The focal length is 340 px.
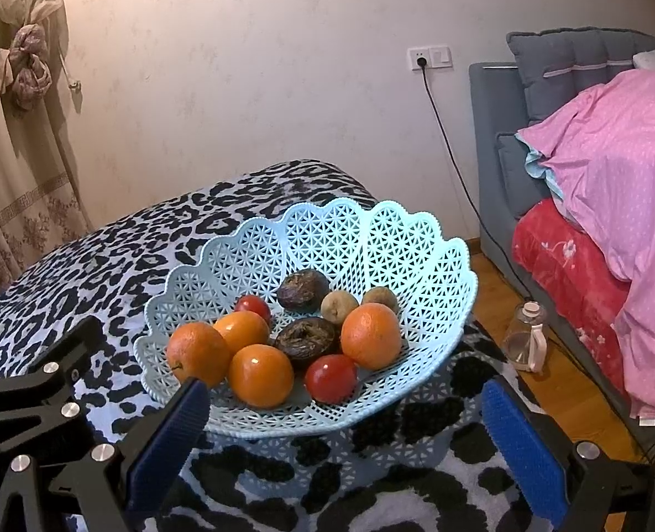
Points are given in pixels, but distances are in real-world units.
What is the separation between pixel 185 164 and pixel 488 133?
1.187 meters

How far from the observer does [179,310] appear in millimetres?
237

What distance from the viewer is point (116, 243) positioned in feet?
1.650

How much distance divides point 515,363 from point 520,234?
0.460 meters

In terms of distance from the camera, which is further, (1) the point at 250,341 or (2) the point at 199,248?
(2) the point at 199,248

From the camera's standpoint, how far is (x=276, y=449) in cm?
16.5

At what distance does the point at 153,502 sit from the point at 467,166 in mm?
1490

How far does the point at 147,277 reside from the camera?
36.4 centimetres

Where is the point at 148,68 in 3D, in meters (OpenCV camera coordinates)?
(-0.680, -0.757, 1.000)

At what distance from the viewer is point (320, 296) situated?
0.825 ft

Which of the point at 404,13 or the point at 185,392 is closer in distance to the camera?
the point at 185,392

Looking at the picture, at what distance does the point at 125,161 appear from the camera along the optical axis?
1.159 meters

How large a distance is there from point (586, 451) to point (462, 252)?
150 mm

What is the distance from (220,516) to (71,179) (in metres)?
1.552

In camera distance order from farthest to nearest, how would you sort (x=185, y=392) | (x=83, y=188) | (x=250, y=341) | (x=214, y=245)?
(x=83, y=188)
(x=214, y=245)
(x=250, y=341)
(x=185, y=392)

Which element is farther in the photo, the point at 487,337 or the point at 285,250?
the point at 285,250

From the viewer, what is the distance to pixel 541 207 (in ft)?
3.316

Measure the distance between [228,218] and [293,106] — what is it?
0.879 meters

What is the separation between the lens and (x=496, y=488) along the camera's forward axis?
0.116 meters

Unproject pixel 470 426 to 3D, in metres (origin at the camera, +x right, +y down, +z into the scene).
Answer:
(0.072, 0.081, 0.148)

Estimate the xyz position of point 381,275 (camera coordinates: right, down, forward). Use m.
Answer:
(0.041, 0.007, 0.260)

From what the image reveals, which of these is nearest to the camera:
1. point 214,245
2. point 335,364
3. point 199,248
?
point 335,364

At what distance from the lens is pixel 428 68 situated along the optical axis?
112.0 cm
